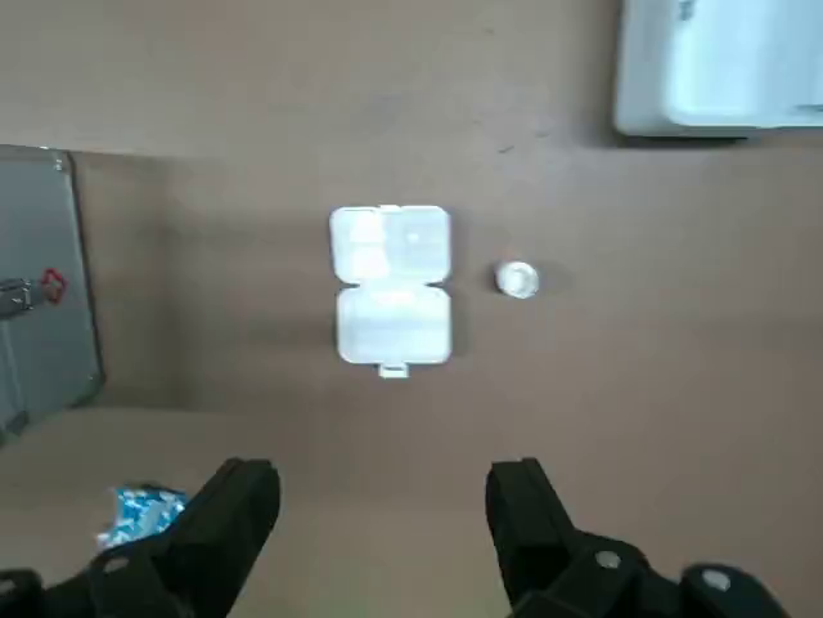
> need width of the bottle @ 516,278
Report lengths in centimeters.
4.1 cm
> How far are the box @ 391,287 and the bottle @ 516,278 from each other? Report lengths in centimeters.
12.0 cm
